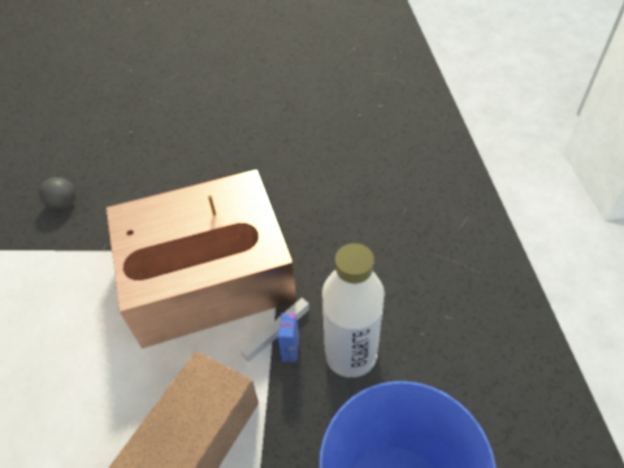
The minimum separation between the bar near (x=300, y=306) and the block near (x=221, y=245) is 0.7 cm.
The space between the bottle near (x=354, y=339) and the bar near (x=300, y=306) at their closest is 4.0 cm.
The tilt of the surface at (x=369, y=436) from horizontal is 78°.
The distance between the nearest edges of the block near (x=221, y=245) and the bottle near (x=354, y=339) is 5.7 cm.
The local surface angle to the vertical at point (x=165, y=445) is 90°.
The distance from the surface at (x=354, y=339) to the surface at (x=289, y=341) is 7.0 cm.
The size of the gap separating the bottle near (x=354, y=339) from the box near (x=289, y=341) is 2.7 cm.
